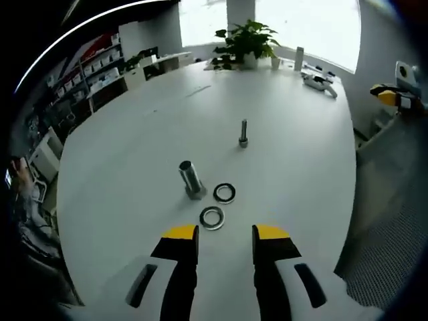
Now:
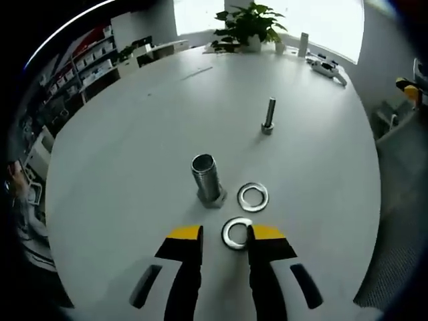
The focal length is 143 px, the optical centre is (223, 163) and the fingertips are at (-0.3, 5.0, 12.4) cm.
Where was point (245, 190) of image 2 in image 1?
[220, 188]
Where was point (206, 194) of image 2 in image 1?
[190, 188]
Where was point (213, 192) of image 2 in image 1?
[195, 187]
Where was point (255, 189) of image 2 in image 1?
[227, 188]
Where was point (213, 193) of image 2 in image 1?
[194, 187]
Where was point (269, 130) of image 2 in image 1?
[244, 144]
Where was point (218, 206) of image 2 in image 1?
[199, 199]
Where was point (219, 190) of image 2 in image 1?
[199, 186]
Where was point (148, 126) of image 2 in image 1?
[153, 138]
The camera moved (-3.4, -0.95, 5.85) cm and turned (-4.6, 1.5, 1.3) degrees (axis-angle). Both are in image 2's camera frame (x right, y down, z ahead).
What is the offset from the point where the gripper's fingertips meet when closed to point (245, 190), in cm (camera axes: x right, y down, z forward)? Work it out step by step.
In image 1: (220, 188)
Lens distortion: small
Corrected for the turn = (220, 188) rotated by (4.6, -1.5, -1.3) degrees = (217, 176)
Shift in x = 217 - 245 = -28 px
Pixels from centre = 217 - 223 = -6 px
Depth = (focal length * move right - pixels from centre * move ahead) / shift = (143 * (-3.4) - (-6) * 5.85) / (-28) = (-486.2 - (-35.1)) / (-28) = -451.1 / (-28) = 16.1 cm
Right of the camera: about 2.6 cm
Down from the camera: about 3.2 cm
From the fingertips = (right, down, depth) - fingertips = (2.6, 3.2, 16.1) - (-0.3, 5.0, 12.4) = (2.9, -1.8, 3.7) cm
Would closing now pinch that exact spot? no
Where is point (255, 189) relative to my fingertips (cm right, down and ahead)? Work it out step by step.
In image 1: (227, 188)
Lens distortion: small
Corrected for the turn = (227, 188) rotated by (4.6, -1.5, -1.3) degrees = (224, 176)
Shift in x = 224 - 255 = -31 px
Pixels from centre = 224 - 223 = 1 px
Depth = (focal length * move right - pixels from centre * move ahead) / shift = (143 * (-3.4) - 1 * 5.85) / (-31) = (-486.2 - 5.85) / (-31) = -492.05 / (-31) = 15.9 cm
Right of the camera = (x - centre x) * depth / focal length = (255 - 223) * 15.9 / 143 = 3.6 cm
Down from the camera = (y - centre y) * depth / focal length = (189 - 163) * 15.9 / 143 = 2.9 cm
From the fingertips = (right, down, depth) - fingertips = (3.6, 2.9, 15.9) - (-0.3, 5.0, 12.4) = (3.9, -2.1, 3.5) cm
Would closing now pinch that exact spot? no
